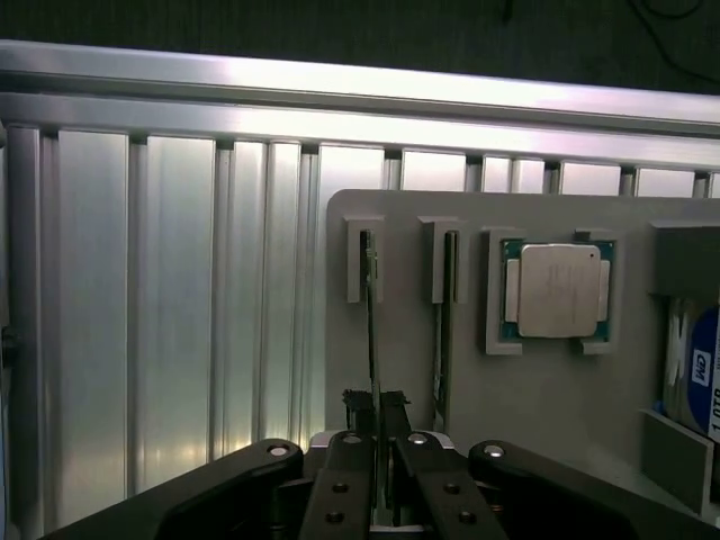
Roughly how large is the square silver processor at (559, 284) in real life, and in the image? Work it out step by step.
True size ≈ 4.3 cm
Edge pixels: (559, 244), (559, 338)
Apparent size = 338 - 244 = 94 px
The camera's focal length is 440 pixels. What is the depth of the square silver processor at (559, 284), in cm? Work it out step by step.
Depth = focal length × true size / apparent size = 440 × 4.3 / 94 = 20.1 cm
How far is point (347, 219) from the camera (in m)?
0.199
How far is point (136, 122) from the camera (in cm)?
20.3
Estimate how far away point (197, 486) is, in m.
0.086
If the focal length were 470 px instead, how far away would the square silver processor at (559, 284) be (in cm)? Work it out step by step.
Depth = focal length × true size / apparent size = 470 × 4.3 / 94 = 21.5 cm
